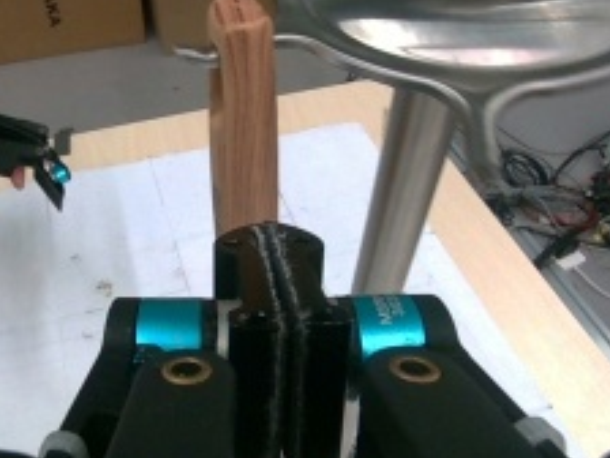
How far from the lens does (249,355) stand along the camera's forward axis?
0.273 ft

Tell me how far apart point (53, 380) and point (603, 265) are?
4.425 ft

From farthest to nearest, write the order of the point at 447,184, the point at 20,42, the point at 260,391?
the point at 20,42, the point at 447,184, the point at 260,391

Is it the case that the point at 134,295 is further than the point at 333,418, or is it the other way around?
the point at 134,295

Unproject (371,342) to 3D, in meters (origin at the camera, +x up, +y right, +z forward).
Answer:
(-0.017, 0.009, 0.089)

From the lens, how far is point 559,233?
1.537 metres

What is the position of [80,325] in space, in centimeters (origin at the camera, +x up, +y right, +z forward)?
(-8.9, -20.7, 51.8)

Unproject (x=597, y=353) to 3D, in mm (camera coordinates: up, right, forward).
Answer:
(-112, 256, 575)

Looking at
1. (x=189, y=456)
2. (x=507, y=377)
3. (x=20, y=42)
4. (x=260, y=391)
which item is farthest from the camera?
(x=20, y=42)

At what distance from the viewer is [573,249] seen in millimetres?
1510

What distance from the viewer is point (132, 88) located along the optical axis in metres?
1.862

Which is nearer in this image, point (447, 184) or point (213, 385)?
point (213, 385)

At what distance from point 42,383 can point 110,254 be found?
15.0 centimetres

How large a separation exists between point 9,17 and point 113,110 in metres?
0.479

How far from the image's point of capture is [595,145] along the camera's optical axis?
178.3 centimetres

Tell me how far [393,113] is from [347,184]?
50.2 cm

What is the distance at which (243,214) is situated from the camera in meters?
0.157

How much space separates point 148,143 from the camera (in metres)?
0.724

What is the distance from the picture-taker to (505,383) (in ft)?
1.713

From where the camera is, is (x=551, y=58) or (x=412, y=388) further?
(x=551, y=58)

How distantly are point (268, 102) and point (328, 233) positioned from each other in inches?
19.23

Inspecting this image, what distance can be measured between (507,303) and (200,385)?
565 mm

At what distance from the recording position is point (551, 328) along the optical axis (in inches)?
23.07
